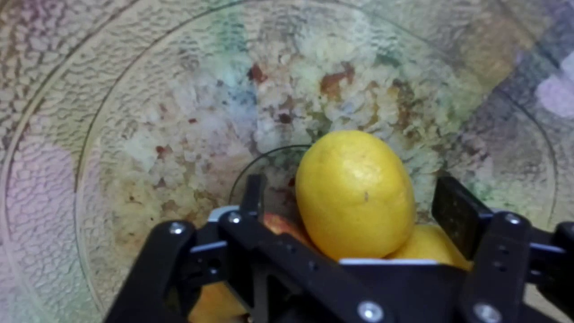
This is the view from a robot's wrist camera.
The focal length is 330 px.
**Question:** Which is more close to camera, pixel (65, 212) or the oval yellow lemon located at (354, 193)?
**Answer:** The oval yellow lemon located at (354, 193)

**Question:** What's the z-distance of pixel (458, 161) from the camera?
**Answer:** 19.1 cm

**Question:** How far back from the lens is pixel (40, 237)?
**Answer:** 21.1 cm

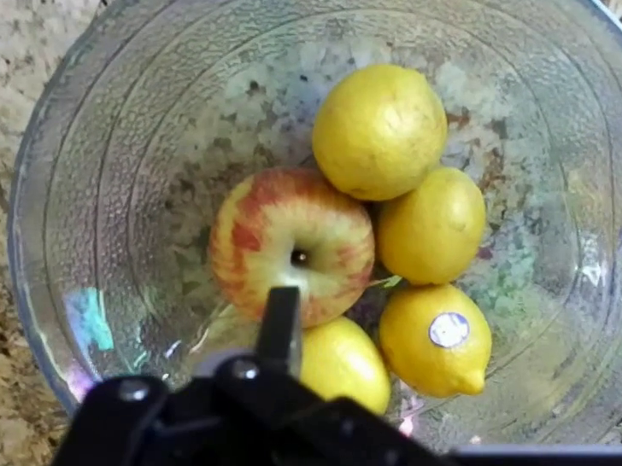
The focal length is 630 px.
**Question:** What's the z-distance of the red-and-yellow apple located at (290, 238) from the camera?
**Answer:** 29.2 cm

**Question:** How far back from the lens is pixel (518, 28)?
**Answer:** 27.5 cm

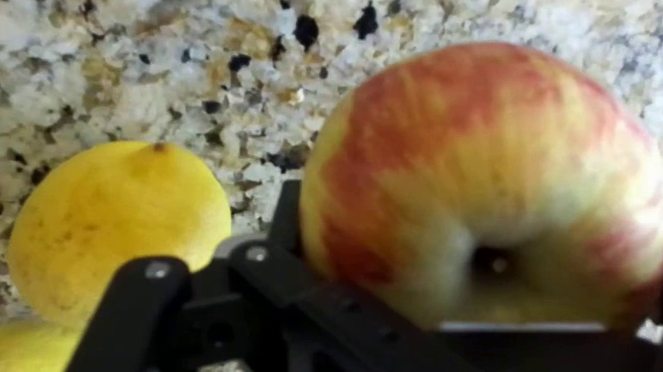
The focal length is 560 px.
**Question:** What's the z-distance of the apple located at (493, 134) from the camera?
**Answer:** 9.7 cm

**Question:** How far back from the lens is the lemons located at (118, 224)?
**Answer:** 16.2 cm

